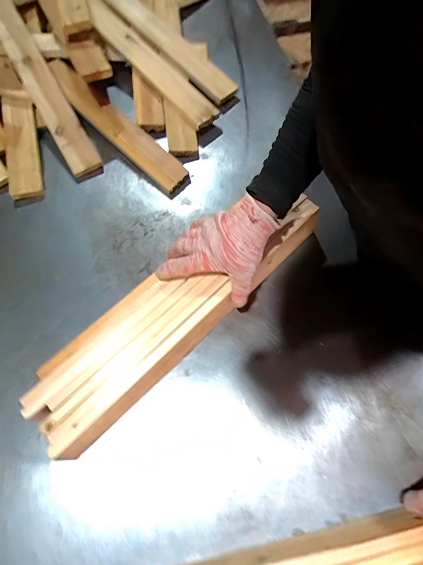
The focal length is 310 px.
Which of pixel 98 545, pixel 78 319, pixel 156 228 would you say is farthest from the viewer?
pixel 156 228

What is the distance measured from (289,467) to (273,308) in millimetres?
214

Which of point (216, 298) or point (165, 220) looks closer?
point (216, 298)

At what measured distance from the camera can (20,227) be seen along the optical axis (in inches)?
22.99

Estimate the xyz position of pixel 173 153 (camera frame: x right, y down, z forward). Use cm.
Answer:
(-7.7, -25.9, 62.6)

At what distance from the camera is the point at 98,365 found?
409 mm

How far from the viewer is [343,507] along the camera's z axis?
0.376m

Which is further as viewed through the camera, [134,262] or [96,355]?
[134,262]

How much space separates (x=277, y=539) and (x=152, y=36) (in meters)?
0.947

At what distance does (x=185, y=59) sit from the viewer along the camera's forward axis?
0.719 meters

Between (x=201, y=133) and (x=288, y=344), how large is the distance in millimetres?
465

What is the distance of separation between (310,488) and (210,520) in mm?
128

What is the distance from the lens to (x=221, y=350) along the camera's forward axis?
18.33 inches

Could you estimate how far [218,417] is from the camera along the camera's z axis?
1.408ft

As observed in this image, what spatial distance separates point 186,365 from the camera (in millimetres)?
461

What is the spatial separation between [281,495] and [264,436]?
2.65 inches

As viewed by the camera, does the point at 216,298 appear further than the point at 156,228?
No

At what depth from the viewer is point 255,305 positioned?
493 mm

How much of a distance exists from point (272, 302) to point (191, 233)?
0.539 feet

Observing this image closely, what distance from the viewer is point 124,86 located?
80.5 cm

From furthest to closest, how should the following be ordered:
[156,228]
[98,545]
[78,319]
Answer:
[156,228] → [78,319] → [98,545]

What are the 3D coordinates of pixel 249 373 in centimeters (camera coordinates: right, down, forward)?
(5.6, 13.2, 45.1)

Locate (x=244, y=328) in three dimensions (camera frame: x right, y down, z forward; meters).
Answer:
(0.050, 0.071, 0.478)
